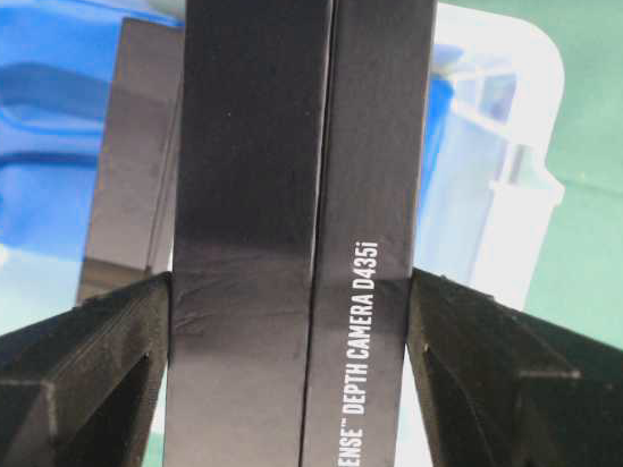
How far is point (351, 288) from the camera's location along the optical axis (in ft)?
0.46

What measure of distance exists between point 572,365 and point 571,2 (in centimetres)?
36.4

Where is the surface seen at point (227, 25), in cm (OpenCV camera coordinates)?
(-1.5, -3.8, 13.4)

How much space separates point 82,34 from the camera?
0.41m

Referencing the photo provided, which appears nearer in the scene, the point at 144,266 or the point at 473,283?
the point at 473,283

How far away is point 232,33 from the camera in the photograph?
0.14 metres

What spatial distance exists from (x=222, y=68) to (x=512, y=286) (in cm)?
19.1

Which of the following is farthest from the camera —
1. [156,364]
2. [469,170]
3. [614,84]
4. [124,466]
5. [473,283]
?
[614,84]

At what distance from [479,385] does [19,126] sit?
0.38 meters

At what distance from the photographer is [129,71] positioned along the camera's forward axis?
13.16 inches

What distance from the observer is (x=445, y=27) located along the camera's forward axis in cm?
28.0

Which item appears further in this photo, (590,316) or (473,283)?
(590,316)

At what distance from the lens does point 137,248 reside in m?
0.35

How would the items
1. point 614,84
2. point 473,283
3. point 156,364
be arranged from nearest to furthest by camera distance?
point 156,364
point 473,283
point 614,84

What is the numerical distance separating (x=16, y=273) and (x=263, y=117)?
14.03 inches

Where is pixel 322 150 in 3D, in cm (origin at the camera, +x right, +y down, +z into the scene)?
(0.2, -1.6, 13.9)

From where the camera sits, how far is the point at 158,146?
341 mm

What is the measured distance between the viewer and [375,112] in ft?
0.46

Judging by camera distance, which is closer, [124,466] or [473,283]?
[124,466]

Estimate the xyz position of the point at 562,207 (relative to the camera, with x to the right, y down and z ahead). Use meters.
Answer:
(0.147, -0.015, 0.439)

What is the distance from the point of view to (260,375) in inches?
5.65

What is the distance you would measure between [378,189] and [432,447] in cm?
4.8
